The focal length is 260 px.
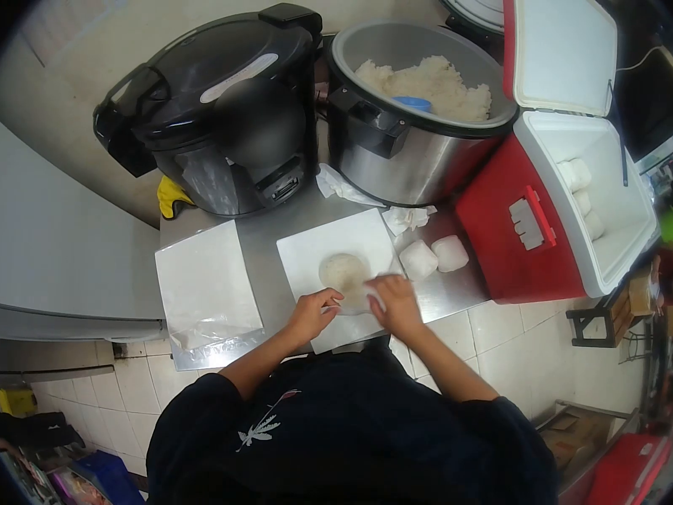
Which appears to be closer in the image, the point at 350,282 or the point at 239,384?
the point at 239,384

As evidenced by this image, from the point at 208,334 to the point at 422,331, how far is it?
0.463m

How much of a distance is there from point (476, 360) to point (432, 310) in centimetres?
103.7

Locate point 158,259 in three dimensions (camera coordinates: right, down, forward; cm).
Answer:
(-47.2, 1.6, 57.0)

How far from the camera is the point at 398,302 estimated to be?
394 mm

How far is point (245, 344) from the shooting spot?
1.752 ft

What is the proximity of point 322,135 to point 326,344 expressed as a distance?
0.546m

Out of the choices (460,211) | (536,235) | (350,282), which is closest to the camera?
(536,235)

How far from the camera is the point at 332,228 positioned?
23.99 inches

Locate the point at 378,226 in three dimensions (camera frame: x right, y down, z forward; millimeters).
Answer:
(98, -62, 607)

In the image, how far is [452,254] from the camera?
1.766 ft

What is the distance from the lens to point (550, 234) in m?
0.294

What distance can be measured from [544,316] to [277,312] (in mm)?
1739

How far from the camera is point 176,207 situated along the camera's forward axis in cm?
60.0

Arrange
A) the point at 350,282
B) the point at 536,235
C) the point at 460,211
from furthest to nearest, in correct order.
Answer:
the point at 460,211 → the point at 350,282 → the point at 536,235

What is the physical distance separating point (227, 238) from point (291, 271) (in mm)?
179

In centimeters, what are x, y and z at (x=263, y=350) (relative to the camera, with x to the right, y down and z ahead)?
(-11.7, 15.6, 38.2)

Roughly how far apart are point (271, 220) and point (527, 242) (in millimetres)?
546

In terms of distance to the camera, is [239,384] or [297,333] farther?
[297,333]

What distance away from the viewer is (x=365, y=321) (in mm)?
551

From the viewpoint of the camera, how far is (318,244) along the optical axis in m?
0.600

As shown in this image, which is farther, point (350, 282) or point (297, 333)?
point (350, 282)

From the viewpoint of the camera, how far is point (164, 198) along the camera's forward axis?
58.5 centimetres
